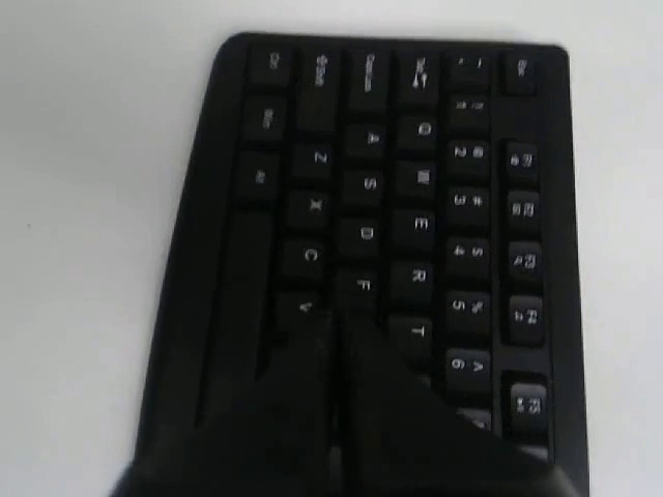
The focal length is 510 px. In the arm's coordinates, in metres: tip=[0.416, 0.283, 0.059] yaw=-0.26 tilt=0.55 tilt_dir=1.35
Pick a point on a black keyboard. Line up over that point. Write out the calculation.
Black keyboard: pixel (387, 178)
Going straight down, the gripper lands at: (335, 354)
Offset right in the picture ~ 0.018 m
Offset up in the picture ~ 0.064 m
Picture right, in the arm's axes = (cos(yaw), sin(yaw)) = (cos(-0.26), sin(-0.26)) = (0.966, -0.257)
Picture up, in the arm's axes = (-sin(yaw), cos(yaw)) = (0.257, 0.966)
Move = offset right * picture right + offset up * picture up = 0.018 * (0.966, -0.257) + 0.064 * (0.257, 0.966) = (0.034, 0.057) m
Target = tip + move = (0.416, 0.283) + (0.034, 0.057) = (0.450, 0.340) m
Length of the move = sqrt(0.034**2 + 0.057**2) = 0.066 m
Lined up before the move (within 0.02 m)? 0.066 >= 0.02, so no
